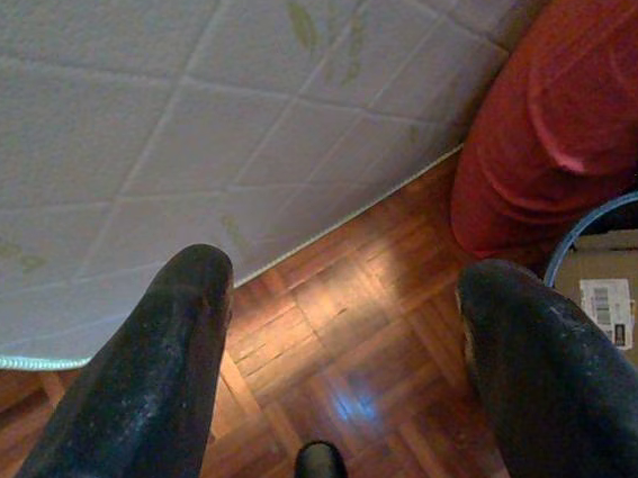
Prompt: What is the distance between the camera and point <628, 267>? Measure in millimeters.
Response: The depth is 509 mm.

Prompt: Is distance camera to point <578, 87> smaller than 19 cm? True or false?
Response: false

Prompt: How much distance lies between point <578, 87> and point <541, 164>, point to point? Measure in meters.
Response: roughly 0.100 m

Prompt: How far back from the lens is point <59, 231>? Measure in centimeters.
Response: I'd say 29.1 cm.

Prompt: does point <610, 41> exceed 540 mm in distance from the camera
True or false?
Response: false

